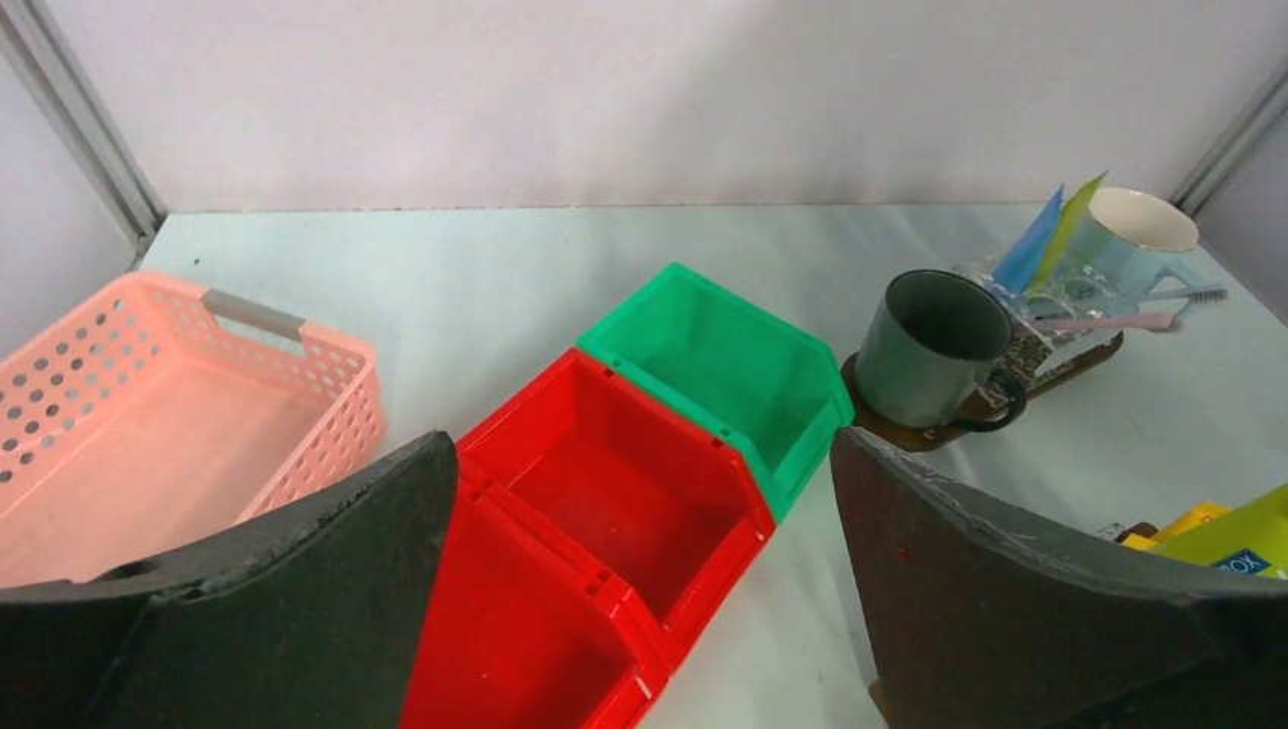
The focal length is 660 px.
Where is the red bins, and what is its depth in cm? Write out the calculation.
Pixel: (608, 500)
Endpoints: (520, 394), (732, 585)
Size in the image = sqrt((732 - 520)^2 + (585 - 394)^2) = 285 px
Physical size: about 18.4 cm
Depth = focal length * physical size / size in the image = 660 * 18.4 / 285 = 42.6 cm
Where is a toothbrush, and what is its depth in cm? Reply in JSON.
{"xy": [1117, 322], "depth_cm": 47.5}
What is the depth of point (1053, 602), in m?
0.068
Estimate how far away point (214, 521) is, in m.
0.435
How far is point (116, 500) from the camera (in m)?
0.440
